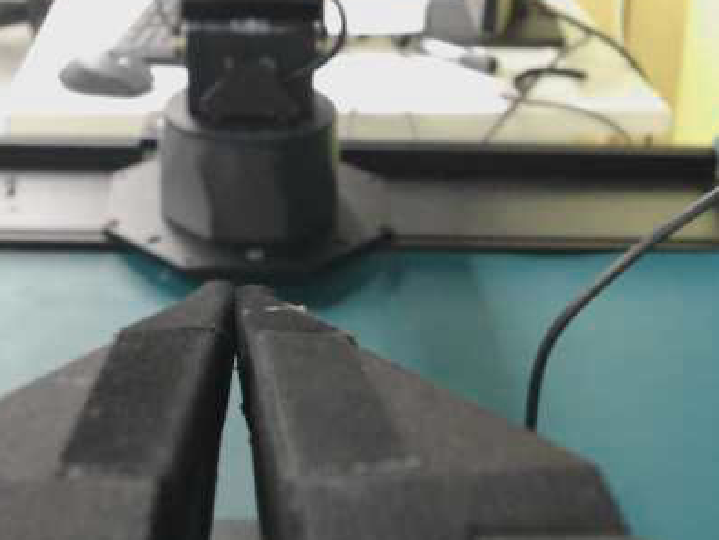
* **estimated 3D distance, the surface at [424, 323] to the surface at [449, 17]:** 0.695 m
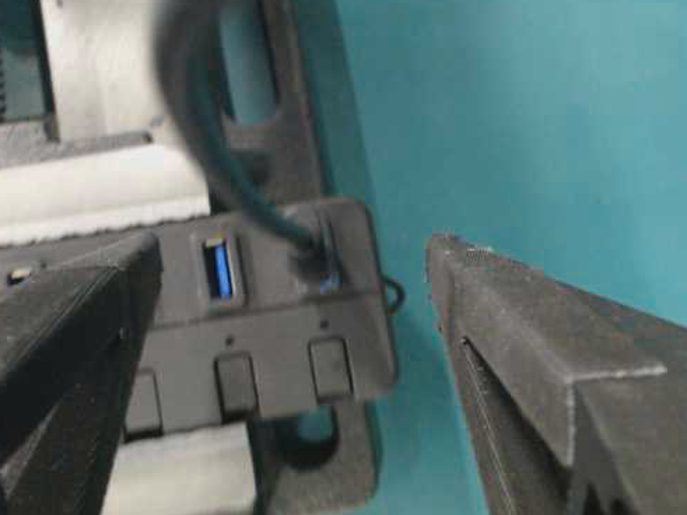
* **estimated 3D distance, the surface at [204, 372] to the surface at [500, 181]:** 0.112 m
